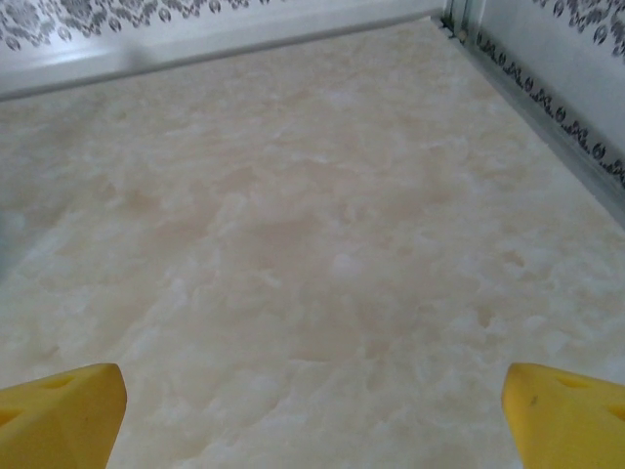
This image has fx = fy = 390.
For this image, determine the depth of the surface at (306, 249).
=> I'd estimate 270mm.
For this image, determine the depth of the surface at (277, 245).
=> I'd estimate 274mm.
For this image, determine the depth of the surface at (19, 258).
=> I'd estimate 292mm.
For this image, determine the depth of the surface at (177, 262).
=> I'd estimate 275mm.
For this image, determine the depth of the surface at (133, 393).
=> I'd estimate 219mm.
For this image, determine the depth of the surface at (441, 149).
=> I'd estimate 320mm.
